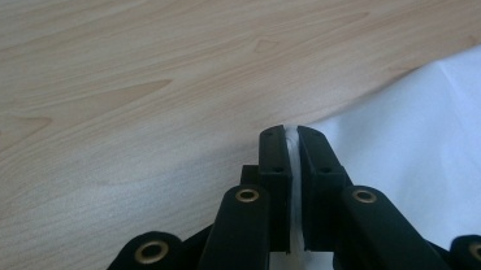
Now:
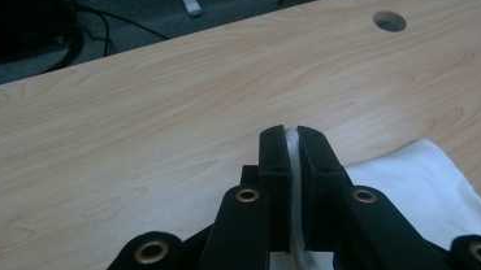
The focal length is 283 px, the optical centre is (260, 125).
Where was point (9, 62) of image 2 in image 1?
out of view
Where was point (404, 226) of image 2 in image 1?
on the gripper
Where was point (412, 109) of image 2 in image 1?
[444, 25]
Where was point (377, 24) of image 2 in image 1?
out of view
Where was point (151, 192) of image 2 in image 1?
[59, 125]
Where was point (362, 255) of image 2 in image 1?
on the gripper
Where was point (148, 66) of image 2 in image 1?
out of view
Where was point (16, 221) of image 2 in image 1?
out of view
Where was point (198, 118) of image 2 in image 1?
[144, 23]
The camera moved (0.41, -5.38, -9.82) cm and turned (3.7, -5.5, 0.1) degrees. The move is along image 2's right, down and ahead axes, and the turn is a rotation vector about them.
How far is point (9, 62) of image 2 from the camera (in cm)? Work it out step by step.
In image 1: out of view, so can't triangulate
Depth ~ 128.2 cm
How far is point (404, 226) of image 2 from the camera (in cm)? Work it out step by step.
In image 1: it moves with the camera, so can't triangulate
Depth ~ 5.7 cm
